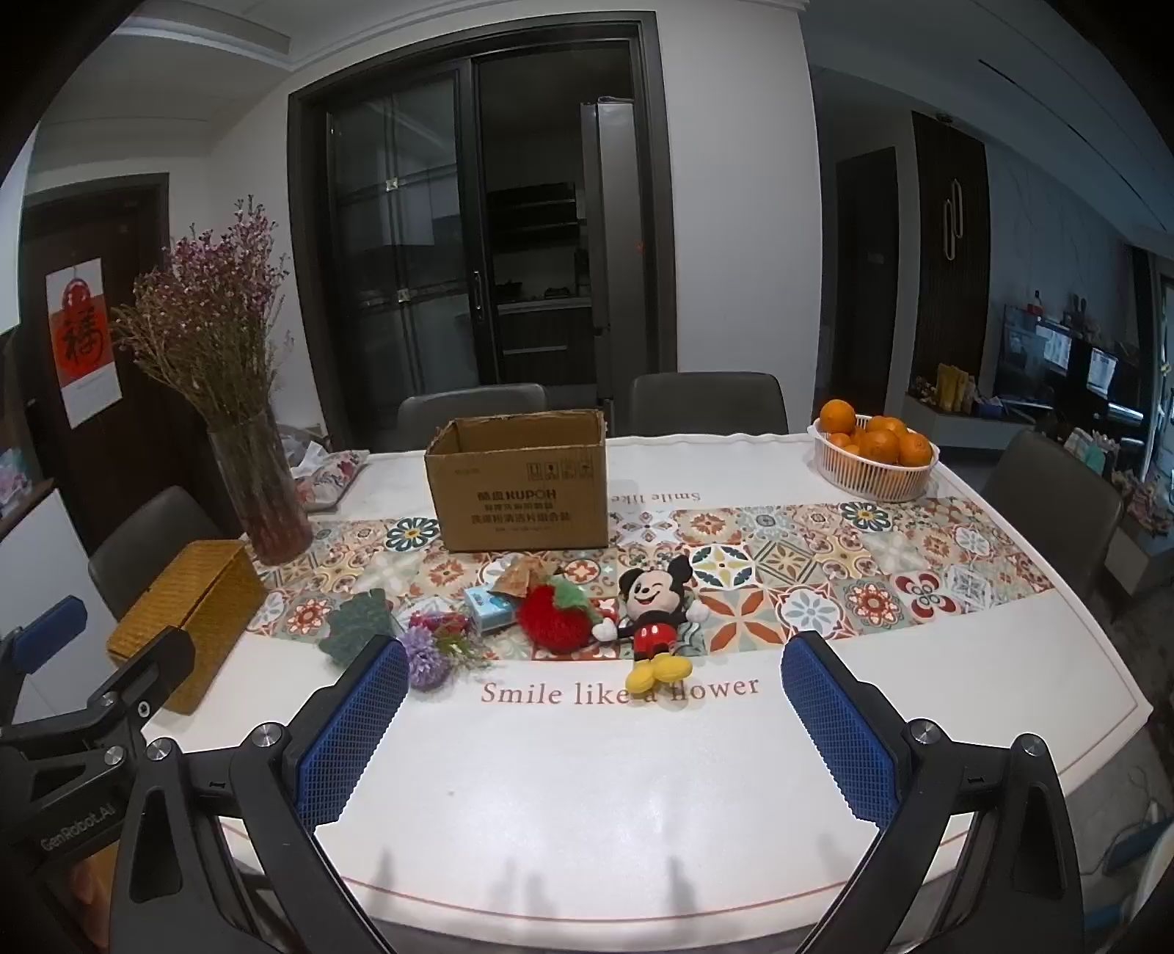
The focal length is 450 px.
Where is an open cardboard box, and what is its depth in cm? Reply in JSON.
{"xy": [519, 481], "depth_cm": 56.0}
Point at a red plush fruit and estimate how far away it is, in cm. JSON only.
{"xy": [556, 616], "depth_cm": 44.3}
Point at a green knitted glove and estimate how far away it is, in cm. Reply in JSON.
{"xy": [357, 626], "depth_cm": 44.3}
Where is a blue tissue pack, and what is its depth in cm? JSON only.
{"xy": [489, 609], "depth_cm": 47.3}
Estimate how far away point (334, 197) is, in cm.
137.4
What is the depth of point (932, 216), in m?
1.730
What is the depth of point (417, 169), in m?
1.340
